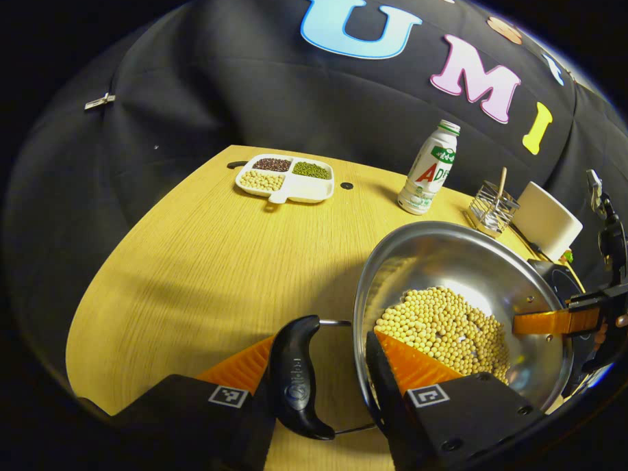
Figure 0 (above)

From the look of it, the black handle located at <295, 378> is 8.0 cm from the camera.
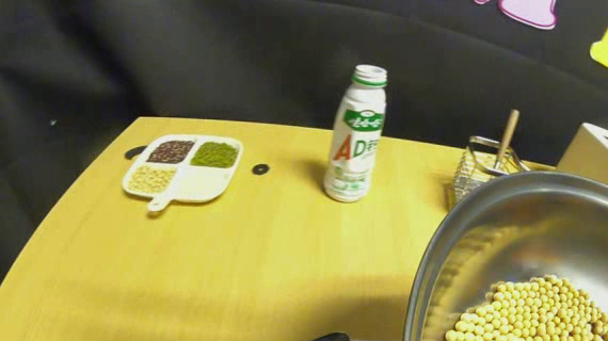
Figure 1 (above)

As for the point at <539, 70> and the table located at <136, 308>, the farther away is the point at <539, 70>.
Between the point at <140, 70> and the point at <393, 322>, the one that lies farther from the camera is the point at <140, 70>.
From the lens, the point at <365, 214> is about 45.3 cm away.
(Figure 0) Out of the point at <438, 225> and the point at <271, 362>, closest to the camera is the point at <271, 362>.
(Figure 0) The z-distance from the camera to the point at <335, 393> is 12.3 cm.
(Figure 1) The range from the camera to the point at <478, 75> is 65.3 cm.
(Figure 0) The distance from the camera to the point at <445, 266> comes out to 21.9 cm.
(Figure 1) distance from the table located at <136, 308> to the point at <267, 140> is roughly 39.9 cm
